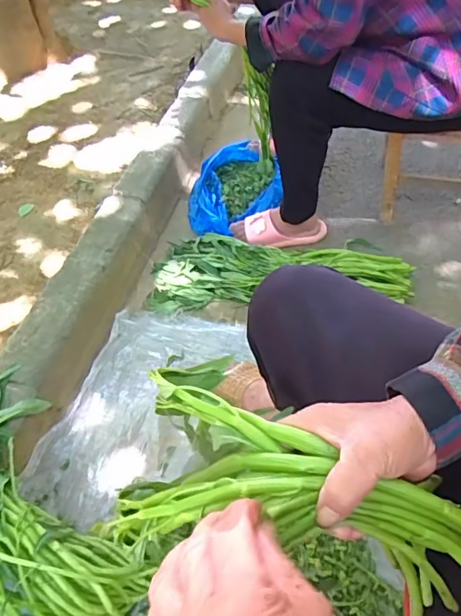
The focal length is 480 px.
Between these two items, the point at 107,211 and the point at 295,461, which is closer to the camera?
the point at 295,461

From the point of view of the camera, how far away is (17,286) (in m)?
1.159

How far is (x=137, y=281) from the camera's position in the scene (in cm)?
116.7

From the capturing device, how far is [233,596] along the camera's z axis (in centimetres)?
21.7

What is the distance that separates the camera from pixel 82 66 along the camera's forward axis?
74.10 inches

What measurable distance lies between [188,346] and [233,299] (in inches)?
5.98

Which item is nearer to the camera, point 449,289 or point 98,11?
point 449,289

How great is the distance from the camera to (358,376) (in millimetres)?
426

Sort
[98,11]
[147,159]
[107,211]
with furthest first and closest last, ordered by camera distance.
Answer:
[98,11], [147,159], [107,211]

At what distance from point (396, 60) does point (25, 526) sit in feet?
3.167

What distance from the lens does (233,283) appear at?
106.6 centimetres

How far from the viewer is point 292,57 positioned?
2.671 ft

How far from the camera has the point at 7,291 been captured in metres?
1.153

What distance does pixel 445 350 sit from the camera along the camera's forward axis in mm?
352

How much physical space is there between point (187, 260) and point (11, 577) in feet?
2.203

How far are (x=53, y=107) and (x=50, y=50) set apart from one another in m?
0.391

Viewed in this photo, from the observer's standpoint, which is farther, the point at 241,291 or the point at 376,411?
the point at 241,291

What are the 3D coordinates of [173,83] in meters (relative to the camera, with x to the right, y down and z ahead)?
(-0.208, -0.824, 1.728)

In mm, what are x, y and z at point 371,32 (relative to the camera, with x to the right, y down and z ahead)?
(251, -493, 804)

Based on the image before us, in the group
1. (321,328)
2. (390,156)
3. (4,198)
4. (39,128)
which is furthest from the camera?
(39,128)

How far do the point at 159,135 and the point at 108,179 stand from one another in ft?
0.633

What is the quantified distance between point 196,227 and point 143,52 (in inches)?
43.63

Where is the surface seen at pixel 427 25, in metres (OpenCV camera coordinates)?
(0.343, -0.492, 0.774)
